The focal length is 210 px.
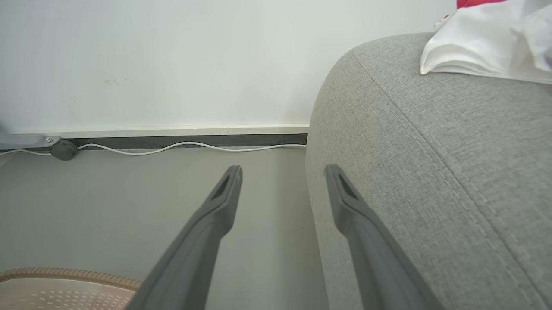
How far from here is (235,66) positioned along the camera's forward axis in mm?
422

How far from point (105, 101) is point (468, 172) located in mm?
619

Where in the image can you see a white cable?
(191, 143)

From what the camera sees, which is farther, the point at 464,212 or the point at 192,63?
the point at 192,63

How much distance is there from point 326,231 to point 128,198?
0.42 meters

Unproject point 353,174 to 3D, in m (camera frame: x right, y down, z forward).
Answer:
(0.060, 0.016, 0.165)

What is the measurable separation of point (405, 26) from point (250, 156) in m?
0.41

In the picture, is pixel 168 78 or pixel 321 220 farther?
pixel 168 78

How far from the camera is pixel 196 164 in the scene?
0.51 metres

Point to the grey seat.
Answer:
(431,172)

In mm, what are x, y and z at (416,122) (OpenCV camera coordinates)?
(89, -20, 134)

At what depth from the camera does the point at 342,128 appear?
7.76 inches

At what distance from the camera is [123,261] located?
355 millimetres

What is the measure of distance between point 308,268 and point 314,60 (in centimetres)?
37.6

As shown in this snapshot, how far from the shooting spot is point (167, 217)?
41.4cm

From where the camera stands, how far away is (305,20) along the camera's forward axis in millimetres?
366

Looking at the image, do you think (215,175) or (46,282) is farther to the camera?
(215,175)

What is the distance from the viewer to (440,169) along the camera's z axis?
0.359 ft

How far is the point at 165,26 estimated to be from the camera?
1.213 feet
